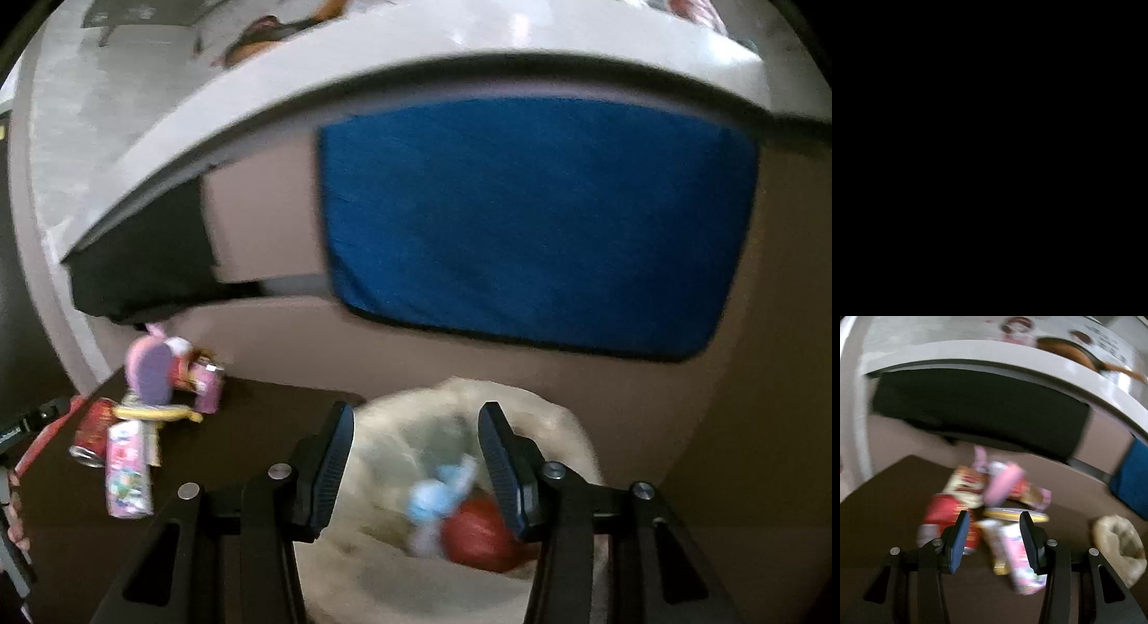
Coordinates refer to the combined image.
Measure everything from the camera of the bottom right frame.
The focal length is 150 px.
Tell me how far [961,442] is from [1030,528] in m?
0.32

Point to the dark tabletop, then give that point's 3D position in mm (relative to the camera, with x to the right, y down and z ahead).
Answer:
[875,510], at (-232, 76, 205)

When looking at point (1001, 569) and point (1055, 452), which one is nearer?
point (1001, 569)

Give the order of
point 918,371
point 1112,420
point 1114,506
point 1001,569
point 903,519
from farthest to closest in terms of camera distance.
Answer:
1. point 1114,506
2. point 918,371
3. point 1112,420
4. point 903,519
5. point 1001,569

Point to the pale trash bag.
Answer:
[1119,543]

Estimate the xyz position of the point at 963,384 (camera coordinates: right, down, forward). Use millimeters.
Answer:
(-69, -190, 279)

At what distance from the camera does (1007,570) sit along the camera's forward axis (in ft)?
0.58

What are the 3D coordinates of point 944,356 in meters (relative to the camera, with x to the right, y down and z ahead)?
(-0.114, -0.267, 0.251)

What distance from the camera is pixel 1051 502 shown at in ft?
1.24

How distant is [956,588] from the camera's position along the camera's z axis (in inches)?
5.80

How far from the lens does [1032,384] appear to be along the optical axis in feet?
0.85

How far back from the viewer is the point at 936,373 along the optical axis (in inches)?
11.11

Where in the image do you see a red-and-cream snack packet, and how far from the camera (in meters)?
[967,486], 0.311 meters

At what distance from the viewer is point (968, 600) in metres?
0.14

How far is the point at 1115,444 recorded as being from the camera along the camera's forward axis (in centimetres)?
26.3

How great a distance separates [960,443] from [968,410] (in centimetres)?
10.1

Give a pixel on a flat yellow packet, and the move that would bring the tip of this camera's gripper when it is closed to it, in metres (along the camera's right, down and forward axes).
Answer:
(1014, 514), offset (0.032, 0.027, 0.082)

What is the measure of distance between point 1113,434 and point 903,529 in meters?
0.49

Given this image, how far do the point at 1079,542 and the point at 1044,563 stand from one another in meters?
0.29

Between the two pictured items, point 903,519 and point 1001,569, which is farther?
point 903,519

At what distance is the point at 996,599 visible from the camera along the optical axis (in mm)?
144

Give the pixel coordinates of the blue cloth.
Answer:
(1143, 486)

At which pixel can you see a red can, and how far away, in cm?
[943, 520], 19.1 cm
